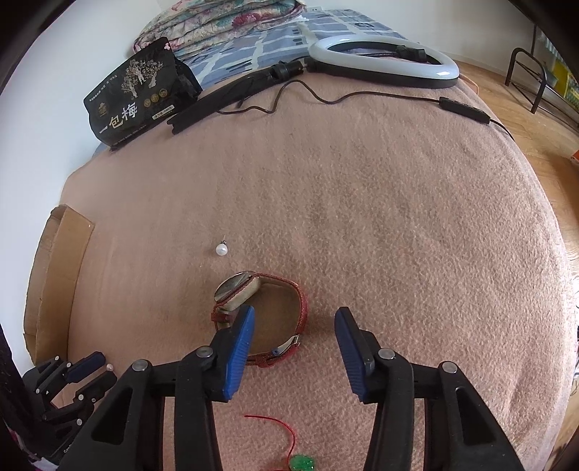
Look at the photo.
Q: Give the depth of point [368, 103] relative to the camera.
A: Maybe 0.198 m.
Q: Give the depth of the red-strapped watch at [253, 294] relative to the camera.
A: Maybe 0.144 m.
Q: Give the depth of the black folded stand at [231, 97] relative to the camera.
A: Maybe 0.248 m.
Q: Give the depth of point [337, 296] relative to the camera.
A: Maybe 0.134 m.
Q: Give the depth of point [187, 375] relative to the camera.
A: Maybe 0.063 m.
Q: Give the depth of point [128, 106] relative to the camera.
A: Maybe 0.259 m.
